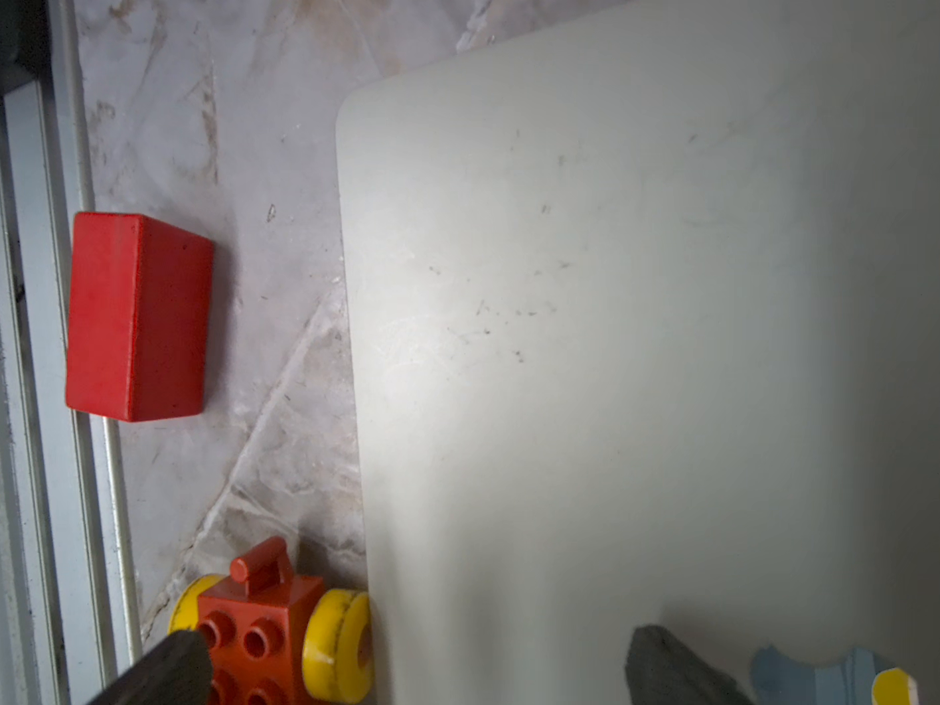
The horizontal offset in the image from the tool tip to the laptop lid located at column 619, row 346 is 4.8 cm right.
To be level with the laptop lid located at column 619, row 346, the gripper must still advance 4.2 cm.
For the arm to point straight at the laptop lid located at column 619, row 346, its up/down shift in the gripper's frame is 4.9 cm up.
